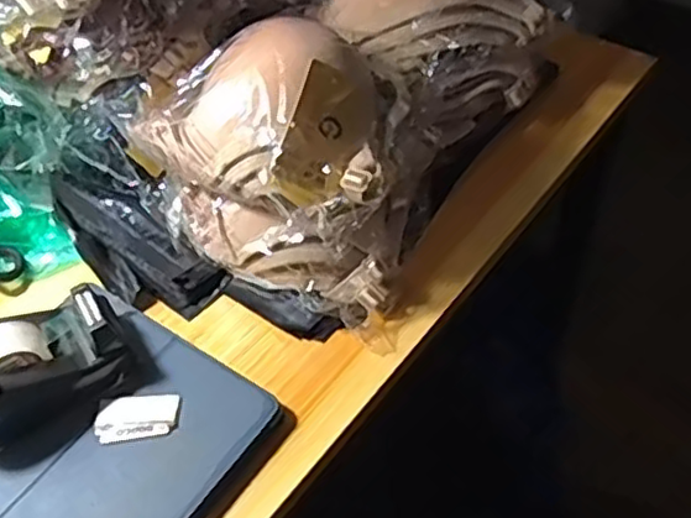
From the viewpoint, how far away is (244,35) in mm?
450

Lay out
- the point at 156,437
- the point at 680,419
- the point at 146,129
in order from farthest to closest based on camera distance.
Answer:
the point at 680,419
the point at 146,129
the point at 156,437

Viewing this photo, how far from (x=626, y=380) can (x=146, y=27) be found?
887 mm

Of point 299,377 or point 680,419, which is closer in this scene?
point 299,377

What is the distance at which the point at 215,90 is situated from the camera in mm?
439

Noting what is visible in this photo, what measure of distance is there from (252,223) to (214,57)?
0.340 ft

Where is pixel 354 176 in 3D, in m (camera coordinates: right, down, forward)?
(0.004, -0.045, 0.422)

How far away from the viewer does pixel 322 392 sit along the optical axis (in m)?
0.438

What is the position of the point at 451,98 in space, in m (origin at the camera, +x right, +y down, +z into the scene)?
(0.070, -0.108, 0.525)

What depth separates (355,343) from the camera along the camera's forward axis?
45.4 cm

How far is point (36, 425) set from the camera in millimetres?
413

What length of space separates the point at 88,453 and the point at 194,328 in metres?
0.100

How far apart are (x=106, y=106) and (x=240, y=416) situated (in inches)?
8.76

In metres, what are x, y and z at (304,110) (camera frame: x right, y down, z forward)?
(-0.023, -0.080, 0.414)

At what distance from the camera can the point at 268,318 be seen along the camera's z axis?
1.533ft

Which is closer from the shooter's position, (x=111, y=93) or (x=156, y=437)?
(x=156, y=437)

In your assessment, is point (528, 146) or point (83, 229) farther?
point (528, 146)

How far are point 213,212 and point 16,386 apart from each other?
152 mm

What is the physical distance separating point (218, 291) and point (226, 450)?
117 mm

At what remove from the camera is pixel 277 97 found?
41.1 cm

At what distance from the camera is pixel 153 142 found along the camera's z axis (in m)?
0.451

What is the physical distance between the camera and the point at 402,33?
1.604ft

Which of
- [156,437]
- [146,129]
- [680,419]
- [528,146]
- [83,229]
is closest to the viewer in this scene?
[156,437]
